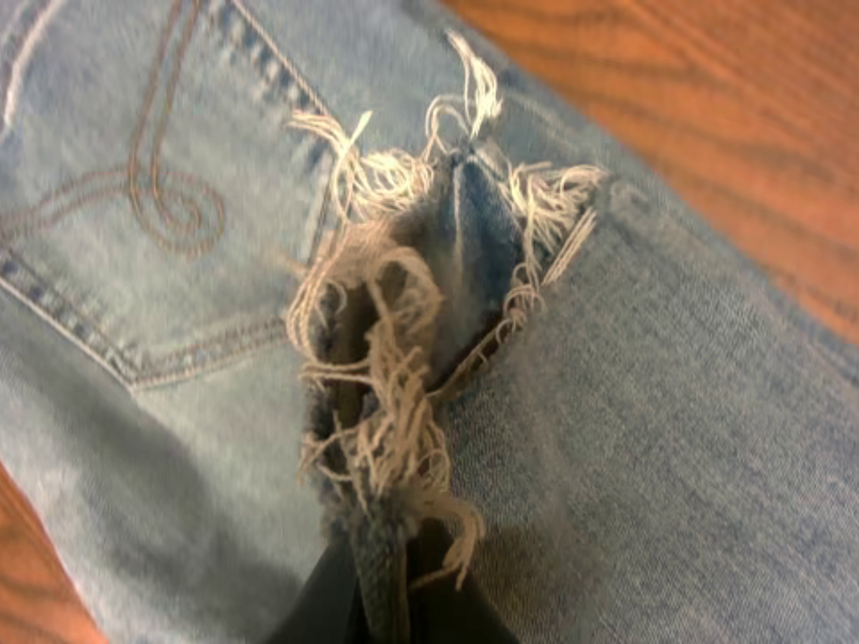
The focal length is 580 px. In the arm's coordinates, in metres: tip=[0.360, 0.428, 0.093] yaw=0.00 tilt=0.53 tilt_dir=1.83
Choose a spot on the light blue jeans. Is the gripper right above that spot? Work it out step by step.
Light blue jeans: at (711, 476)
Where the gripper would land: (430, 457)
Offset right in the picture ≈ 0.084 m
Offset up in the picture ≈ -0.005 m
Picture right, in the arm's axes = (cos(yaw), sin(yaw)) = (cos(0.00), sin(0.00)) = (1.000, 0.000)
Picture up, in the arm's axes = (-sin(yaw), cos(yaw)) = (0.000, 1.000)
Move = offset right × picture right + offset up × picture up = 0.084 × (1.000, 0.000) + (-0.005) × (0.000, 1.000) = (0.084, -0.005) m
Goal = tip + move = (0.360, 0.428) + (0.084, -0.005) = (0.444, 0.423) m
Distance to move = √(0.084² + (-0.005)²) = 0.084 m
Lined up (within 0.02 m)? 0.084 ≥ 0.02, so no
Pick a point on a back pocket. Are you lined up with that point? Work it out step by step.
Back pocket: at (131, 188)
Where the gripper would land: (430, 457)
Offset right in the picture ≈ -0.102 m
Offset up in the picture ≈ 0.087 m
Picture right, in the arm's axes = (cos(yaw), sin(yaw)) = (cos(0.00), sin(0.00)) = (1.000, 0.000)
Picture up, in the arm's axes = (-sin(yaw), cos(yaw)) = (0.000, 1.000)
Move = offset right × picture right + offset up × picture up = -0.102 × (1.000, 0.000) + 0.087 × (0.000, 1.000) = (-0.102, 0.087) m
Goal = tip + move = (0.360, 0.428) + (-0.102, 0.087) = (0.258, 0.515) m
Distance to move = √((-0.102)² + 0.087²) = 0.134 m
Lined up (within 0.02 m)? 0.134 ≥ 0.02, so no
